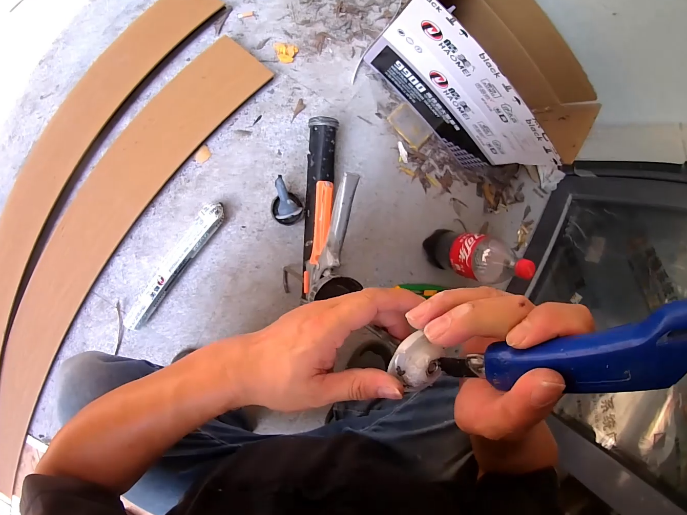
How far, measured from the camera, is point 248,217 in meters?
0.606

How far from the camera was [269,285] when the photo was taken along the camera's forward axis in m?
0.631

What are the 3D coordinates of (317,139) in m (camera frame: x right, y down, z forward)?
(-0.048, -0.225, 0.575)

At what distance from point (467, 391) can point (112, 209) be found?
0.640 meters

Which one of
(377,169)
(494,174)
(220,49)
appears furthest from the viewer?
(494,174)

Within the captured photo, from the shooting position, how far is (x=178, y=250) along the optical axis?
21.18 inches

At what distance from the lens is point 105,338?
53.7 centimetres

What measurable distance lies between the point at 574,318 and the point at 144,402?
0.287 m

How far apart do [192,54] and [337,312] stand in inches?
25.13

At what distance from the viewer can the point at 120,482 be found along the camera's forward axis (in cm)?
17.9

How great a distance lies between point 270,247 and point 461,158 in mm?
495

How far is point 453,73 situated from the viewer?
459 millimetres

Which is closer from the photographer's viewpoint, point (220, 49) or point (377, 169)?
point (220, 49)

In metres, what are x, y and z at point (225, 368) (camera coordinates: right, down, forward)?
(-0.086, 0.081, 0.211)

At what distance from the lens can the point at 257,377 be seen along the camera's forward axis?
21.0 centimetres

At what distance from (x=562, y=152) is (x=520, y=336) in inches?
19.91

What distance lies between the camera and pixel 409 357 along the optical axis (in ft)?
0.658

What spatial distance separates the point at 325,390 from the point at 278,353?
0.041 m

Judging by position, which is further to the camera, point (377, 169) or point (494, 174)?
point (494, 174)

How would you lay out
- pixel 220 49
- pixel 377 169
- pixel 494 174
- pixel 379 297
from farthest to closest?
pixel 494 174 → pixel 377 169 → pixel 220 49 → pixel 379 297

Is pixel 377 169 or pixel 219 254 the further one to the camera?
pixel 377 169

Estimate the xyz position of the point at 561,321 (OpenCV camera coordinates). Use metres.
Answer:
(0.102, 0.028, 0.120)

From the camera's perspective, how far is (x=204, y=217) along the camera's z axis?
1.786 ft
